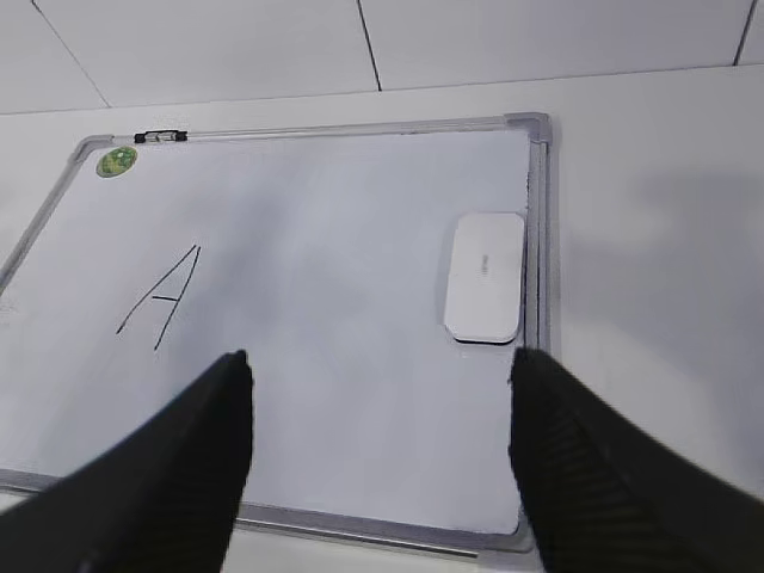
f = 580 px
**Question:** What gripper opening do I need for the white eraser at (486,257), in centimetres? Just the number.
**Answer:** 6.0

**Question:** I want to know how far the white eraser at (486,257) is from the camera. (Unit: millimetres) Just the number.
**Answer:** 509

